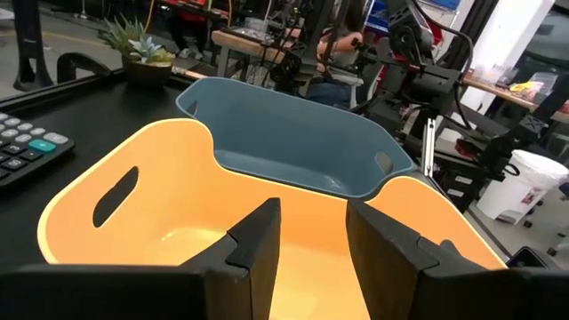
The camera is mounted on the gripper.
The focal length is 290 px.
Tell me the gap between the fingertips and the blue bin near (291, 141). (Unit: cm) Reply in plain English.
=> The separation between the fingertips and the blue bin near (291, 141) measures 39.0 centimeters.
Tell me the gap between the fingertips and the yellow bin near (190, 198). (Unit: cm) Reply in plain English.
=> The separation between the fingertips and the yellow bin near (190, 198) measures 21.7 centimeters.
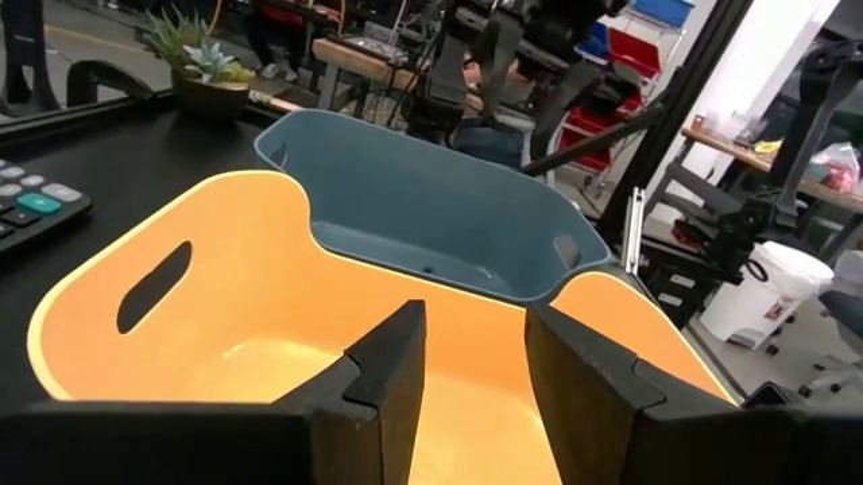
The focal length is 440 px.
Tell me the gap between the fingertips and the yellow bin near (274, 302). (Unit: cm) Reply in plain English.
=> The separation between the fingertips and the yellow bin near (274, 302) measures 22.2 centimeters.
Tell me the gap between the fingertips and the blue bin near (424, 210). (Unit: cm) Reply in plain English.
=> The separation between the fingertips and the blue bin near (424, 210) measures 39.0 centimeters.
